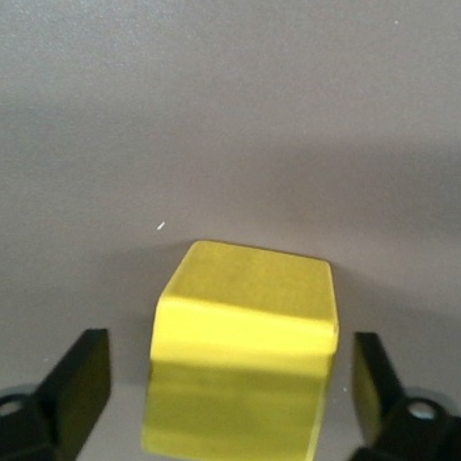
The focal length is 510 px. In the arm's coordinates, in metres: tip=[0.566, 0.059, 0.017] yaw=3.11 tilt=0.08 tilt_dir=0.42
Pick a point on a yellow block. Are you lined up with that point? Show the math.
Yellow block: pixel (241, 369)
Where the gripper would land: (235, 352)
Offset right in the picture ~ 0.006 m
Offset up in the picture ~ 0.010 m, ignoring height (the point only appears below the landing spot because of the viewpoint)
Picture right, in the arm's axes = (cos(yaw), sin(yaw)) = (cos(3.11), sin(3.11)) = (-1.000, 0.032)
Picture up, in the arm's axes = (-sin(yaw), cos(yaw)) = (-0.032, -1.000)
Move = offset right * picture right + offset up * picture up = 0.006 * (-1.000, 0.032) + 0.010 * (-0.032, -1.000) = (-0.006, -0.010) m
Goal = tip + move = (0.566, 0.059) + (-0.006, -0.010) = (0.560, 0.049) m
Length of the move = sqrt((-0.006)**2 + (-0.010)**2) = 0.012 m
Lined up (within 0.02 m)? 0.012 < 0.02, so yes
